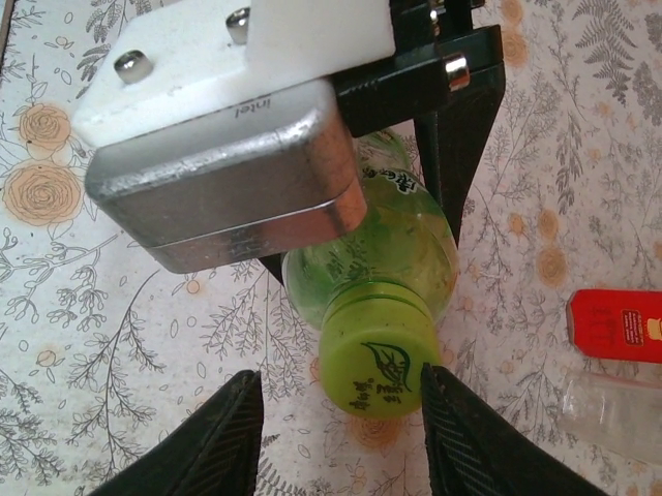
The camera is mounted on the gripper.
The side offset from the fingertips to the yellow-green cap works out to 0.8 centimeters right.
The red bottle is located 33.3 centimeters from the end effector's fingertips.
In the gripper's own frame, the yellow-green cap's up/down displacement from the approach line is 1.4 centimeters up.
